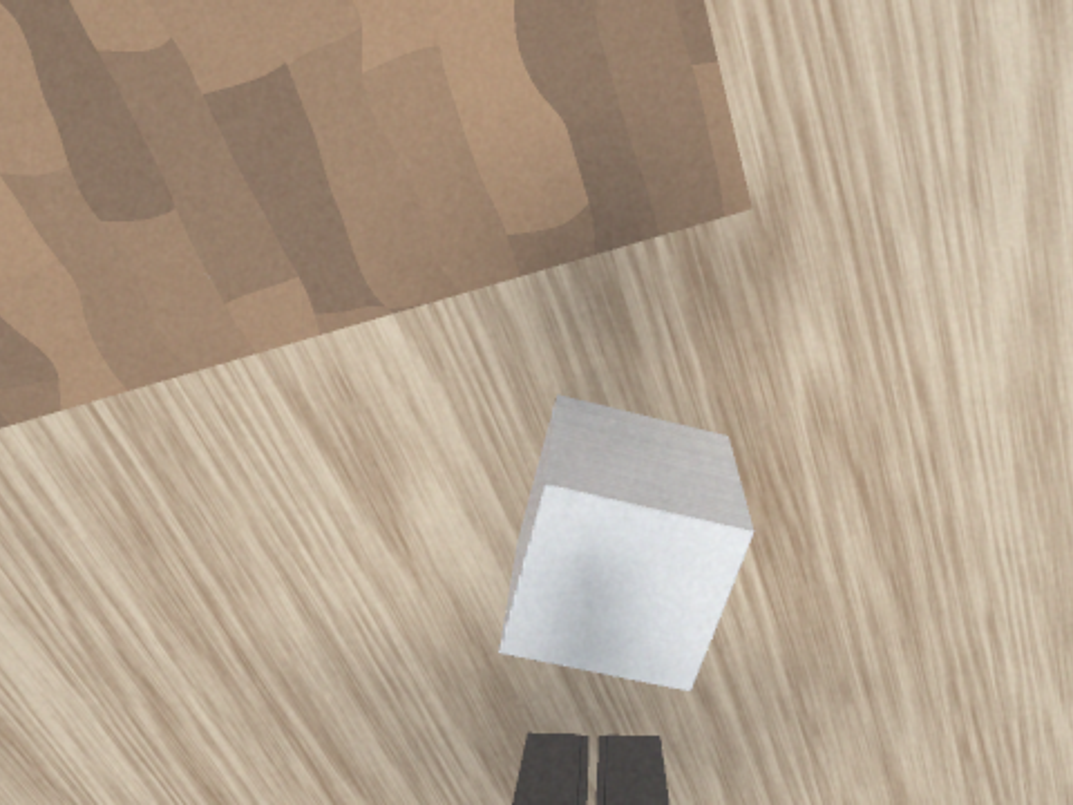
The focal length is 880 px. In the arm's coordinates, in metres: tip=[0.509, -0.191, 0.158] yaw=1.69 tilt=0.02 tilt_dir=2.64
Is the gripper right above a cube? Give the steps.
Cube: at (627, 546)
Where the gripper would land: (601, 369)
Gap right in the image: about 0.006 m
Gap up in the image: about -0.023 m
Image right, in the arm's axes = (cos(yaw), sin(yaw)) = (cos(1.69), sin(1.69)) = (-0.119, 0.993)
Image up, in the arm's axes = (-sin(yaw), cos(yaw)) = (-0.993, -0.119)
Move = gap right * image right + gap up * image up = 0.006 * (-0.119, 0.993) + (-0.023) * (-0.993, -0.119) = (0.022, 0.009) m
Goal = tip + move = (0.509, -0.191) + (0.022, 0.009) = (0.531, -0.182) m
Distance to move = sqrt(0.022^2 + 0.009^2) = 0.024 m
Lined up (within 0.02 m)? 0.024 >= 0.02, so no
